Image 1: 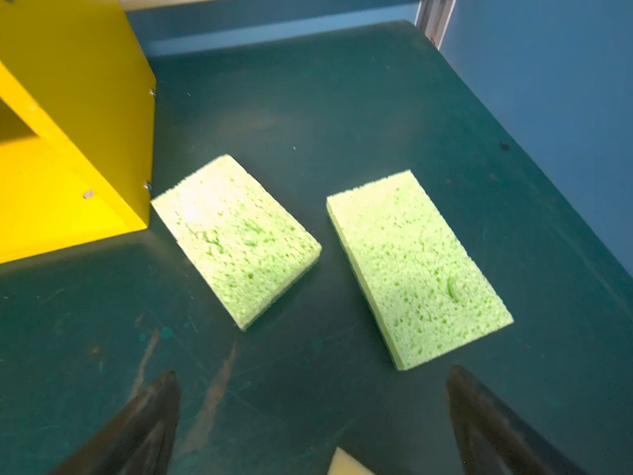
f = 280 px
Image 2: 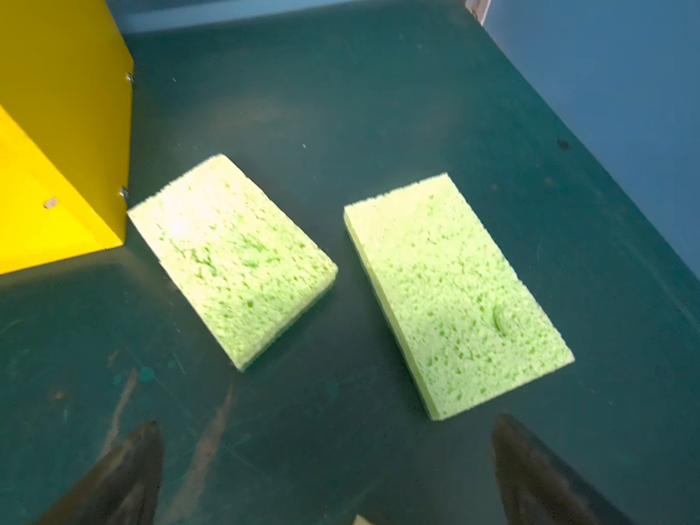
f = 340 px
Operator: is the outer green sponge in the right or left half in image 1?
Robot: right
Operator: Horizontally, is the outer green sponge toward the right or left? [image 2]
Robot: right
